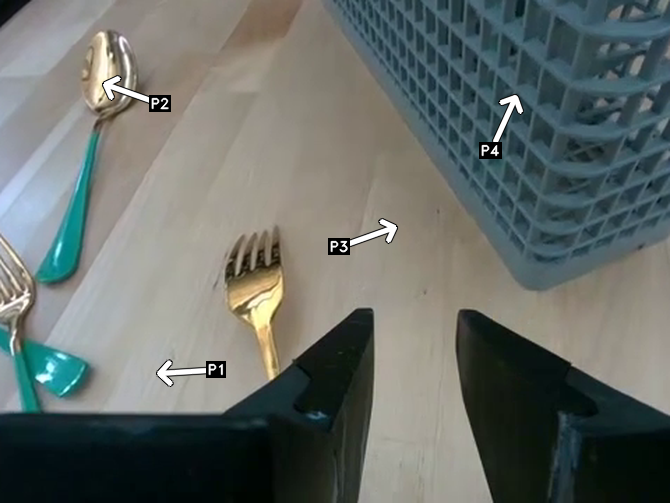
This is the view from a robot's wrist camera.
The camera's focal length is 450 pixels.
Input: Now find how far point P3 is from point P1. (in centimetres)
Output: 13.0 cm
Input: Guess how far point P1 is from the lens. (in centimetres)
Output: 20.6 cm
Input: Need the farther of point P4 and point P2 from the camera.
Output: point P2
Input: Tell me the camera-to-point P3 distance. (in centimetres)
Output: 23.1 cm
